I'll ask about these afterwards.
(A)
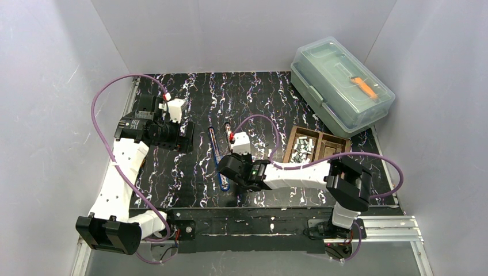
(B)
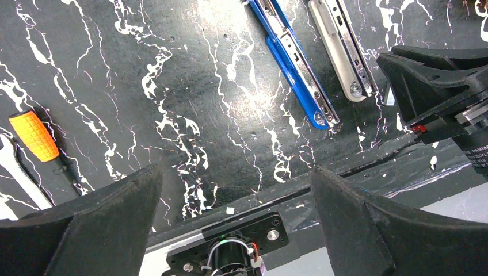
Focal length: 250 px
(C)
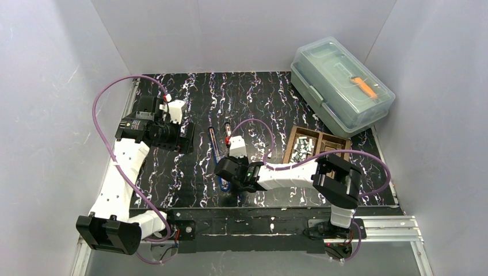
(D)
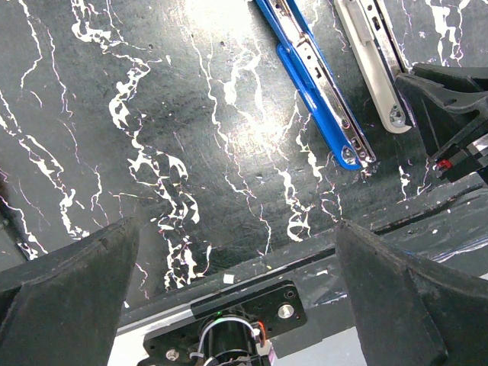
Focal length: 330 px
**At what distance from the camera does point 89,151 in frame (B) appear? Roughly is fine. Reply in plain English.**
The picture puts point 89,151 in frame (B) at a depth of 331 mm.

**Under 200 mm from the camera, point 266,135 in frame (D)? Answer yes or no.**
no

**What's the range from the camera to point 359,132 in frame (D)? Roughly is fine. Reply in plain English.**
Measured from the camera, point 359,132 in frame (D) is 324 mm away.

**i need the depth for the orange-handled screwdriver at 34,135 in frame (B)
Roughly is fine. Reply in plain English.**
The orange-handled screwdriver at 34,135 in frame (B) is at a depth of 293 mm.

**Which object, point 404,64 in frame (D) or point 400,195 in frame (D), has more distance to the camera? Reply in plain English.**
Comparing how far point 404,64 in frame (D) and point 400,195 in frame (D) are from the camera, the farther is point 400,195 in frame (D).

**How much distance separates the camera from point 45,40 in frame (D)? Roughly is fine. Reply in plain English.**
Along the camera's viewing axis, point 45,40 in frame (D) is 279 mm out.

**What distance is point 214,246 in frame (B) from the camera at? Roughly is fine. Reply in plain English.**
The camera is separated from point 214,246 in frame (B) by 393 mm.

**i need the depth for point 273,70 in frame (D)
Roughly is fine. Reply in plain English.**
From the look of it, point 273,70 in frame (D) is 317 mm from the camera.

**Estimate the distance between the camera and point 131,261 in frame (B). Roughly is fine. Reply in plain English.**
The range from the camera to point 131,261 in frame (B) is 109 mm.

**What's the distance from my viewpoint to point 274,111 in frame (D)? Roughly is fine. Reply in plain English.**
The estimated depth of point 274,111 in frame (D) from the camera is 330 mm.

